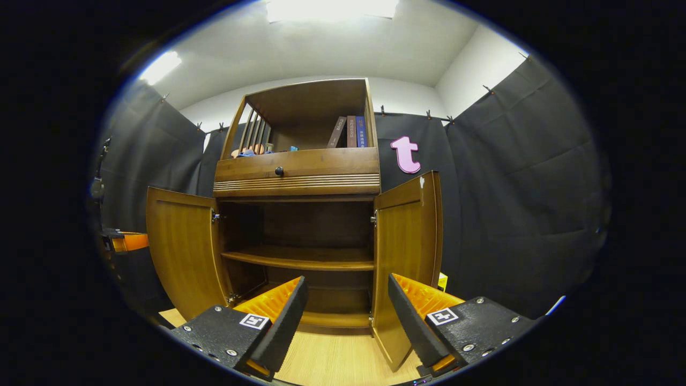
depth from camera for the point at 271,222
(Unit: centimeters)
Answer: Around 86.1 cm.
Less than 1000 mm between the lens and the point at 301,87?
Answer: Yes.
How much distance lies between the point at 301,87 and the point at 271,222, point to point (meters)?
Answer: Around 0.812 m.
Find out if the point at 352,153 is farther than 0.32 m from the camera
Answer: Yes.
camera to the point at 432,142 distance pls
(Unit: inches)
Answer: Around 45.5 in.
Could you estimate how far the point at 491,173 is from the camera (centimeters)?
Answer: Around 76.2 cm.
